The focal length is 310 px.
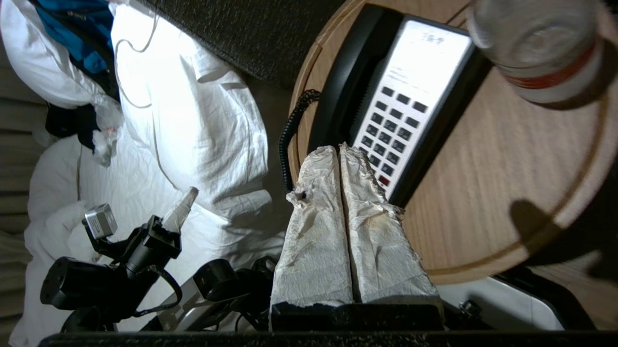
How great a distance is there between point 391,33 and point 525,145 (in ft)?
0.585

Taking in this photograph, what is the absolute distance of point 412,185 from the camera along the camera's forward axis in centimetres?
37.8

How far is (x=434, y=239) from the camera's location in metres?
0.357

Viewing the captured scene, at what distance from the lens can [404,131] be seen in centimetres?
33.9

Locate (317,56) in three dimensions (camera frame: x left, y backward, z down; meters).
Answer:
(-0.013, -0.490, -0.188)

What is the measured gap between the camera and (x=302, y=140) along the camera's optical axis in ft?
1.678

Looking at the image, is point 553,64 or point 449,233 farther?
point 449,233

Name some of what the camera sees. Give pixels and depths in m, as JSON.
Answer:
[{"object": "keys", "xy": [393, 126], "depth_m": 0.349}]

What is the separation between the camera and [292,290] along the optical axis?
70 mm

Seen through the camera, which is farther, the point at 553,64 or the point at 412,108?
the point at 412,108

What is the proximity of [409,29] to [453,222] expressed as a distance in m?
0.215

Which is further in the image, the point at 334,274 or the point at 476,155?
the point at 476,155

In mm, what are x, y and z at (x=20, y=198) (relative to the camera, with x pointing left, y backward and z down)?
(1803, -1920, 149)

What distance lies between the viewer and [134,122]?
2.925 ft

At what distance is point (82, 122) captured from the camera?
55.66 inches

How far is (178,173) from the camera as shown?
26.25 inches

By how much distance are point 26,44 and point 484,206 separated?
1.511 m

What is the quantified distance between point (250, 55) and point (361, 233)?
0.528 meters
